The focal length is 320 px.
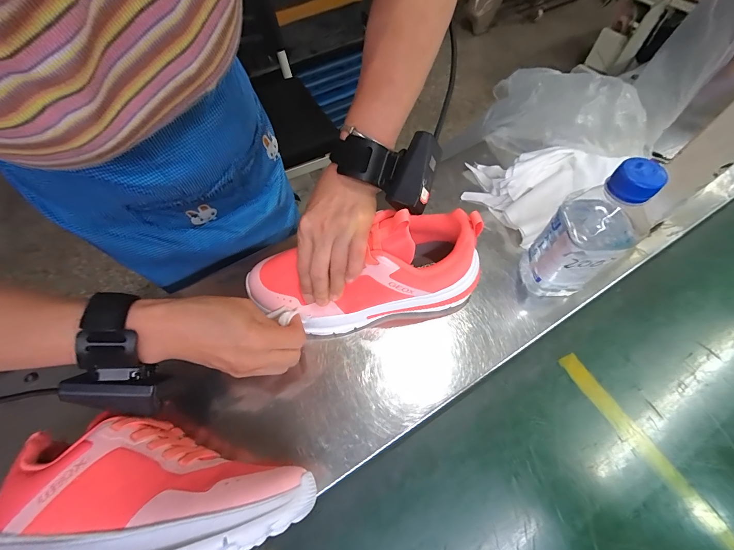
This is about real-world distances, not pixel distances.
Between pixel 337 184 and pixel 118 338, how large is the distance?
0.695 ft

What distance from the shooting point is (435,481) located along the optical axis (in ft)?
0.994

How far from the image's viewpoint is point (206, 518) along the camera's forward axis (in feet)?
0.642

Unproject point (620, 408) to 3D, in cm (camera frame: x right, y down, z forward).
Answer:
(26.5, 14.0, 33.1)

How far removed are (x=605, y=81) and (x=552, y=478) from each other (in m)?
0.451

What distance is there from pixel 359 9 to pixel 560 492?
155.0 cm

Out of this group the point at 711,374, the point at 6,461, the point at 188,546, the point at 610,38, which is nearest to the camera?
the point at 188,546

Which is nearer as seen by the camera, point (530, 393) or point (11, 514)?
point (11, 514)

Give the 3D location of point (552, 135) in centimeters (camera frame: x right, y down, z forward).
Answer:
(24.3, -18.4, 41.6)

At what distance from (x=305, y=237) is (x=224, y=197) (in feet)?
0.877

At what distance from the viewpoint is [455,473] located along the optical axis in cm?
30.6

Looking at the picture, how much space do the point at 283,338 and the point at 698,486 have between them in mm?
410

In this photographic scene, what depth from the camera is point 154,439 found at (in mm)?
250

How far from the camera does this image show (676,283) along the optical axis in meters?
0.392

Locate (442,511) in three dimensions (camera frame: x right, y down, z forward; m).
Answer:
(0.070, 0.218, 0.291)

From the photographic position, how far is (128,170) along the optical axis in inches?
13.51

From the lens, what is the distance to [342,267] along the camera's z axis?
287 mm

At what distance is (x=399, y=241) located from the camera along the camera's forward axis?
0.279 meters

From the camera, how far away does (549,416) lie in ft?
1.075

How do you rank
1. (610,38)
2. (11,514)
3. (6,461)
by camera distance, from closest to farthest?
(11,514) → (6,461) → (610,38)

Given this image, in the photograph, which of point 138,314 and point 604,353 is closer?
point 138,314

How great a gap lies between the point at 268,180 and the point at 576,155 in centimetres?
46.6

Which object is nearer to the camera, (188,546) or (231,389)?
(188,546)
